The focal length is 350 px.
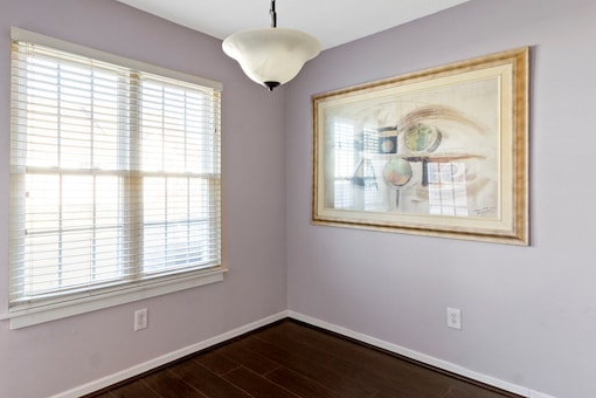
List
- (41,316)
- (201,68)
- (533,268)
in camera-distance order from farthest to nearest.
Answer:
1. (201,68)
2. (533,268)
3. (41,316)

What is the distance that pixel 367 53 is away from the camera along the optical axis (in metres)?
2.90

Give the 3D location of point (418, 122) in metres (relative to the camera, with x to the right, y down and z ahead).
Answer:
(0.87, -0.56, 2.62)

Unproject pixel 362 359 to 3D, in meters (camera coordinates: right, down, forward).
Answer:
(0.47, 1.19, 2.69)

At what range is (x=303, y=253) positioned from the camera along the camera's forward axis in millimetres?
3385

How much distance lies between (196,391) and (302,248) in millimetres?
1554

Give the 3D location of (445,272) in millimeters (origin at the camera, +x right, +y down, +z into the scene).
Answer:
(1023, 508, 2568)

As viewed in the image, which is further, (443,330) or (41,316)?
(443,330)

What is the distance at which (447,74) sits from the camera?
2489 millimetres

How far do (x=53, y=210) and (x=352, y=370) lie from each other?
220 cm

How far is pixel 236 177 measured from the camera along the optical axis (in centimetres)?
297

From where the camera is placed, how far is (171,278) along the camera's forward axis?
2521 millimetres

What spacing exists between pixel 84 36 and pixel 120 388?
2.21m

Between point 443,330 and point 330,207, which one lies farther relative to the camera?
point 330,207

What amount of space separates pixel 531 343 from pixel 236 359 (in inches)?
75.3

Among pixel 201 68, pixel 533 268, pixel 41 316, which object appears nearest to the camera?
pixel 41 316

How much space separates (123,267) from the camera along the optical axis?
2.27 m

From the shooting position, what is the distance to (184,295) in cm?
262

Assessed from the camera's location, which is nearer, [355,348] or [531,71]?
[531,71]

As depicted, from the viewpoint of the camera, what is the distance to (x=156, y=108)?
7.87ft

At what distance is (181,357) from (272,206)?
1.47 meters

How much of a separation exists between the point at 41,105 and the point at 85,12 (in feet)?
2.19

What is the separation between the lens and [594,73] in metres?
2.03
